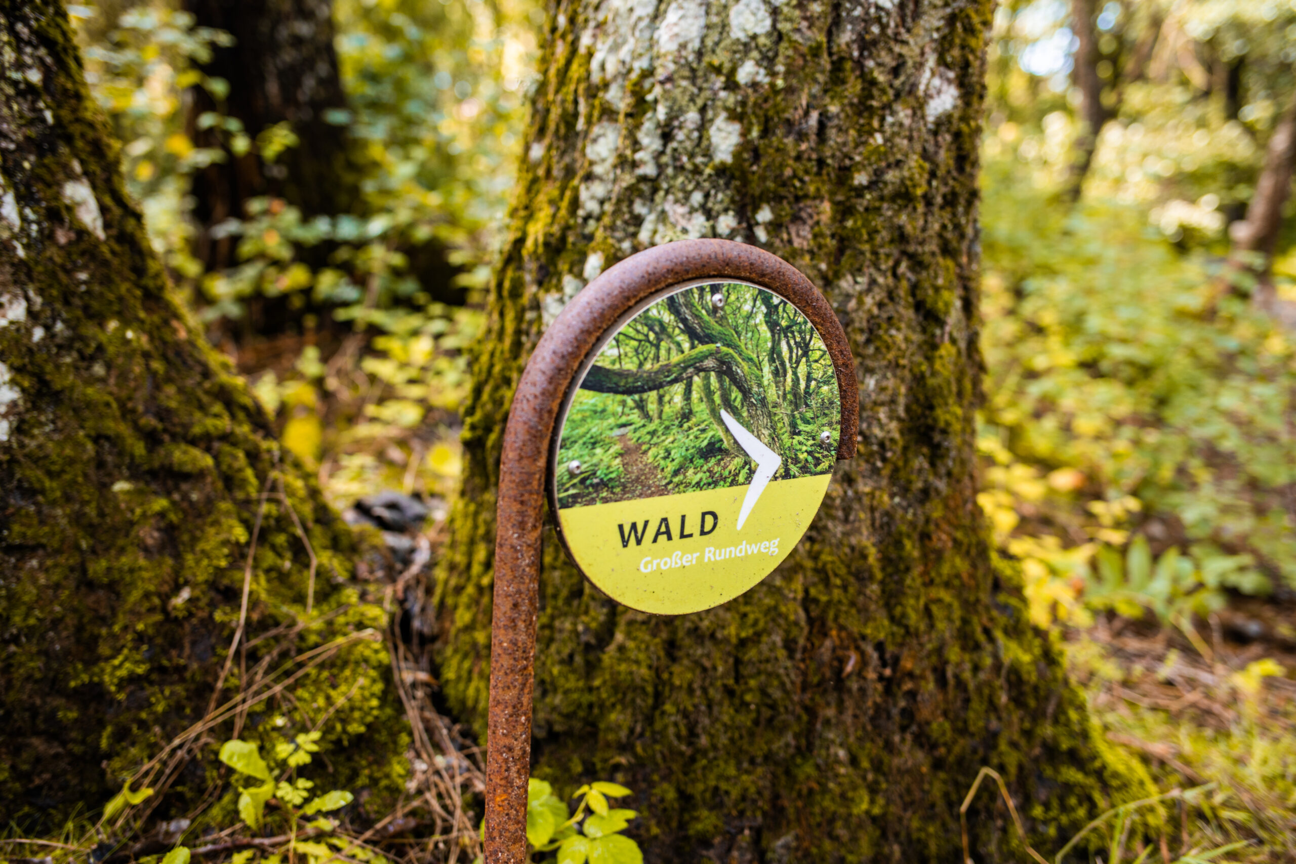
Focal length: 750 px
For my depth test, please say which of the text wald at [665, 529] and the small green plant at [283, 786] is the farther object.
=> Looks like the small green plant.
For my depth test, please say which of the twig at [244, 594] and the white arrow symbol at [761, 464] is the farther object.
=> Looks like the twig.
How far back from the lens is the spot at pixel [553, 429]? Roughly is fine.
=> Its depth is about 29 cm.
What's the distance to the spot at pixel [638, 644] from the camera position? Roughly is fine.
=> Looks like 44 cm.
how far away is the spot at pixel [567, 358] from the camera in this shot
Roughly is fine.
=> That's 28 cm.
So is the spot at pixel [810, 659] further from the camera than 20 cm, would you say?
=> Yep
